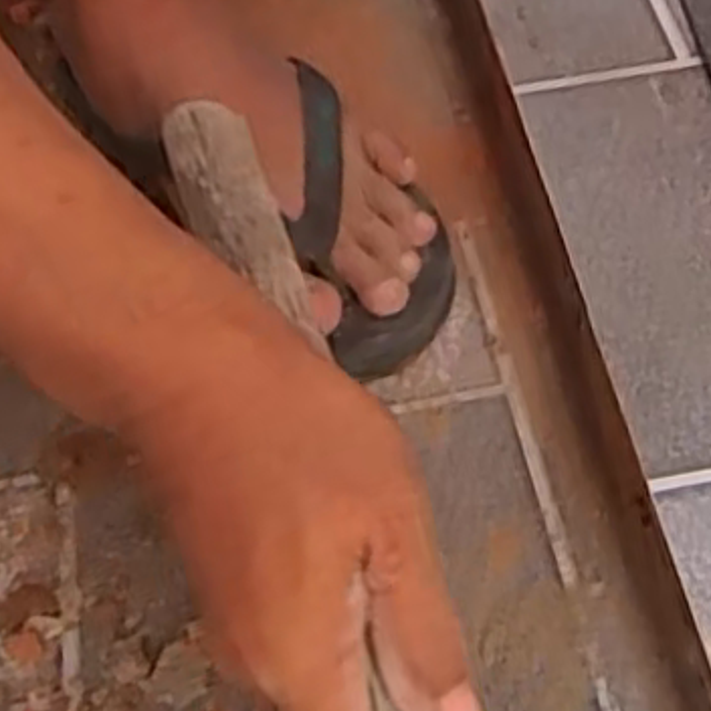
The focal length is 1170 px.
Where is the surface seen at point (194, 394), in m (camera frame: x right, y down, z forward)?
(-0.042, 0.010, 0.312)

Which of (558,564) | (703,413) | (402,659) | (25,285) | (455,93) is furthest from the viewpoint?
(455,93)

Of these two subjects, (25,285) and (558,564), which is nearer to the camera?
(25,285)

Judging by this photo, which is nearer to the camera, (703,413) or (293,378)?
(293,378)

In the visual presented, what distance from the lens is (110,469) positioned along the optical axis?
505 millimetres

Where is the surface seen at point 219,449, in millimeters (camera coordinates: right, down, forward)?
(-36, 25, 312)

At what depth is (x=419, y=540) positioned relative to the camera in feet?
1.049

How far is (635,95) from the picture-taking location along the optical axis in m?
0.505

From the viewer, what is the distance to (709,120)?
491 mm

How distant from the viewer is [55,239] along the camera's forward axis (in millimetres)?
297

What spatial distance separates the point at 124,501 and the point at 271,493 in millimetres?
201

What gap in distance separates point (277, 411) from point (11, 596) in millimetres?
220

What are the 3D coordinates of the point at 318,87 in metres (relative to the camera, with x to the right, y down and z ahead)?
(-0.017, -0.128, 0.561)

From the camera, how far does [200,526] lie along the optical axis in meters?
0.326

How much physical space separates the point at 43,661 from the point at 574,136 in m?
0.304

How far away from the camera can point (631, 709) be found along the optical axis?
1.425 feet

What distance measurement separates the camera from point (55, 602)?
0.476 meters

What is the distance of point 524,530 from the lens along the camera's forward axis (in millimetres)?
480

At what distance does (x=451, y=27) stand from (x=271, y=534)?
1.345 feet

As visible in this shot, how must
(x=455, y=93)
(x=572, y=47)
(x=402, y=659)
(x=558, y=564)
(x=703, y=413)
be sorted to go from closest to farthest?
(x=402, y=659), (x=703, y=413), (x=558, y=564), (x=572, y=47), (x=455, y=93)

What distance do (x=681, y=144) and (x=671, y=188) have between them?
25 mm

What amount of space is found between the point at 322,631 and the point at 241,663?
2.6cm

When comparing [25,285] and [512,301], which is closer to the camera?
[25,285]
